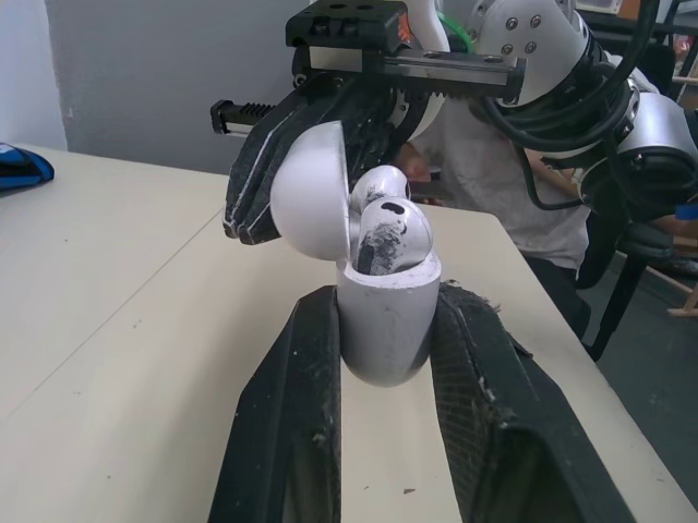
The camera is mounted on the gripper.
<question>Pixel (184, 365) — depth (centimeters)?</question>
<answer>About 28.9 centimeters.</answer>
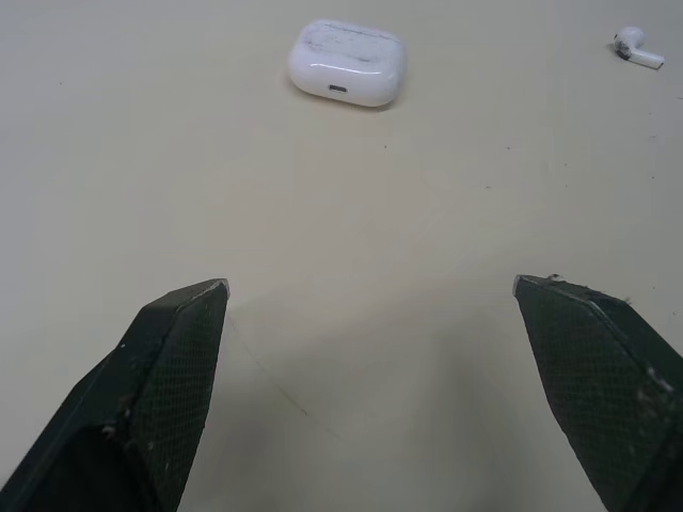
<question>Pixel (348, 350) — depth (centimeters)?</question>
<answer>About 11.7 centimeters.</answer>
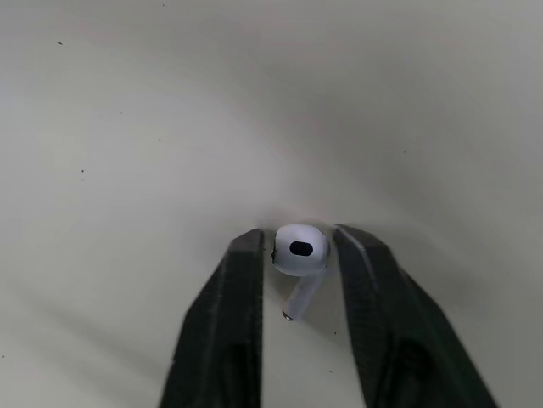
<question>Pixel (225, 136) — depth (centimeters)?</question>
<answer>About 10.1 centimeters.</answer>
